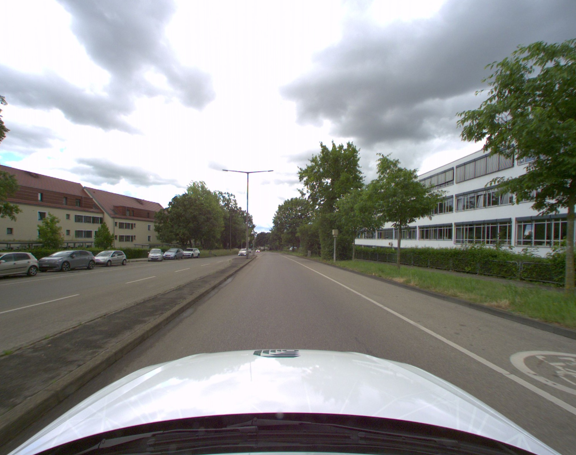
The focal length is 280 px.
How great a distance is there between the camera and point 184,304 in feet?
21.9

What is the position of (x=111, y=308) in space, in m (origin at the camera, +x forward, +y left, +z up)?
(6.94, 4.68, -2.10)

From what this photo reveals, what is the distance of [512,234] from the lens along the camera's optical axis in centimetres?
2912

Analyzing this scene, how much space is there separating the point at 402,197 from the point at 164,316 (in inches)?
503

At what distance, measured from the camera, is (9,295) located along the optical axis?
9.01 metres

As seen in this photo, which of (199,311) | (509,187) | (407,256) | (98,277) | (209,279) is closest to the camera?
(199,311)

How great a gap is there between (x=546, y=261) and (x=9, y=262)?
26879 mm

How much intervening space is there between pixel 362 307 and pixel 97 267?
24808 millimetres

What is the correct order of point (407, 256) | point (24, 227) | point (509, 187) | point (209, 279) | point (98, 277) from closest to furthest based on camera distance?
point (509, 187) → point (209, 279) → point (98, 277) → point (407, 256) → point (24, 227)

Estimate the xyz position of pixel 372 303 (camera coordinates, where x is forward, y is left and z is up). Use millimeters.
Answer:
(7368, -2214, -2001)

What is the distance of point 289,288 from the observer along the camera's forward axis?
1015cm

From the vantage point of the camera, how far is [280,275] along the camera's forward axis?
14.8 metres

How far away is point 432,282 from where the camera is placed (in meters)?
9.51

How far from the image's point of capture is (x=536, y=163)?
6934 mm

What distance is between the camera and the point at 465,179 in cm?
3650

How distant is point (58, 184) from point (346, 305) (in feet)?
209

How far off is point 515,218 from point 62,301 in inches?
1431

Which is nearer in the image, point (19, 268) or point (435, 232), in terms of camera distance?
point (19, 268)

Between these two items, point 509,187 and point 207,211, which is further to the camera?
point 207,211

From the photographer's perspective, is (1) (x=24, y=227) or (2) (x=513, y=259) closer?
(2) (x=513, y=259)

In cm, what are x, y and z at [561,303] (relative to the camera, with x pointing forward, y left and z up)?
(573, -538, -151)

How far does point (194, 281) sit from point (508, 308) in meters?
10.3

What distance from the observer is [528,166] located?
7.62 meters
